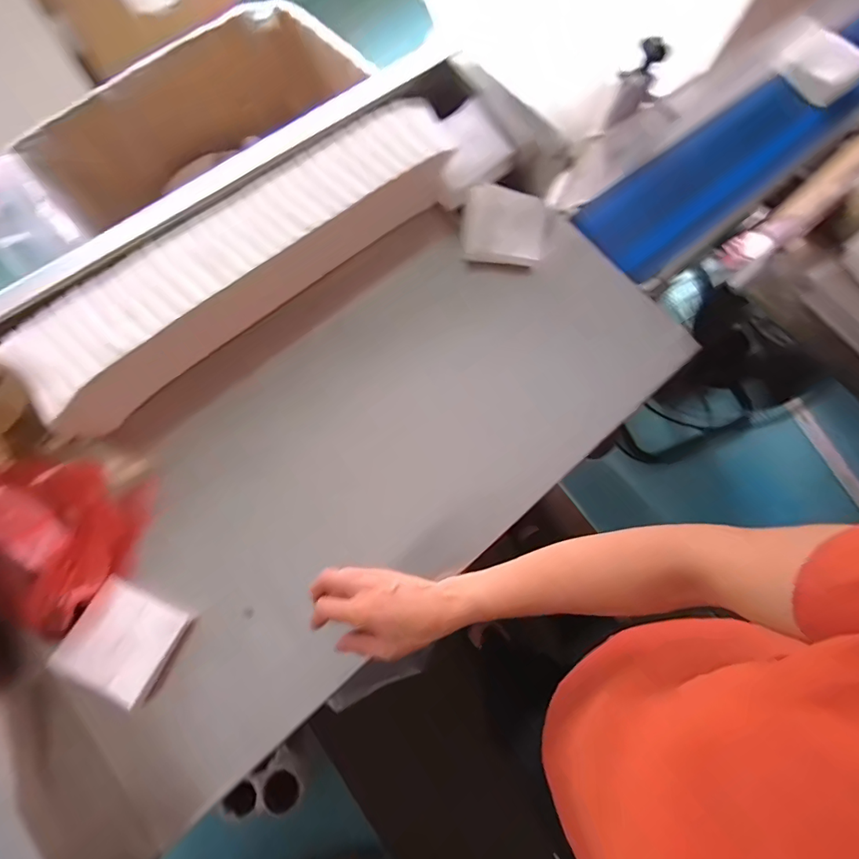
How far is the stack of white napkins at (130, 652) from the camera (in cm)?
45.3
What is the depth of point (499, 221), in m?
0.60
